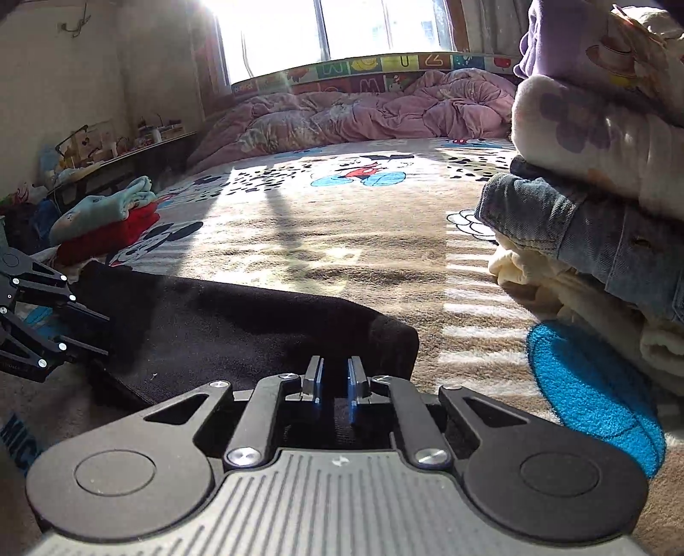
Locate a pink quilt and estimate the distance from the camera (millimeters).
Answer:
(363, 115), 1193 millimeters

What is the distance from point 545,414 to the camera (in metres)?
0.126

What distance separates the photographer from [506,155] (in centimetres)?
70.9

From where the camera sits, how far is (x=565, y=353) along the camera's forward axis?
156mm

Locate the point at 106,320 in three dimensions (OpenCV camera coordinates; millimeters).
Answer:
(-211, 29, 235)

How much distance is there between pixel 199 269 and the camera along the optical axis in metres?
0.334

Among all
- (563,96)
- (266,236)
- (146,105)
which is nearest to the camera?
(563,96)

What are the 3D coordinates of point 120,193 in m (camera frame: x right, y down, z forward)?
(-0.404, -0.177, 0.473)

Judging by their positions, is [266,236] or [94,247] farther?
[94,247]

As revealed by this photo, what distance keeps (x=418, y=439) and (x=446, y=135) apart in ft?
4.162

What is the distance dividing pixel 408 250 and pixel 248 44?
1874 mm

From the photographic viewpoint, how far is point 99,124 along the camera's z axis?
150.8cm

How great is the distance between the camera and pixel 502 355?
168 mm

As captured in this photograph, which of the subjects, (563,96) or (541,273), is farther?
(541,273)

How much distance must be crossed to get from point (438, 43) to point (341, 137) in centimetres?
81.7

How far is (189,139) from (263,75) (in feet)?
2.114

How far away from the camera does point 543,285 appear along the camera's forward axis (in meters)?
0.203

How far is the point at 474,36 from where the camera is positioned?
43.57 inches
